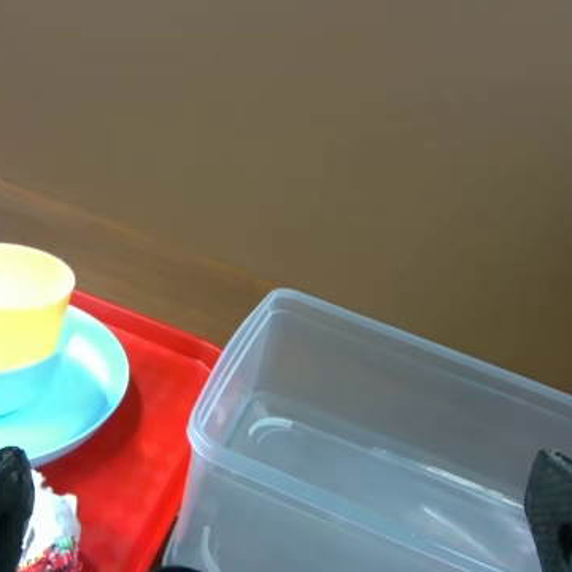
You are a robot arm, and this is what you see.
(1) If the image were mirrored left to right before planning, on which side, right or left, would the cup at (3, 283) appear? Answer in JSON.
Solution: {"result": "right"}
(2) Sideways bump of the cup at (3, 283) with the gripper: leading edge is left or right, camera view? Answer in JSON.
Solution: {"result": "left"}
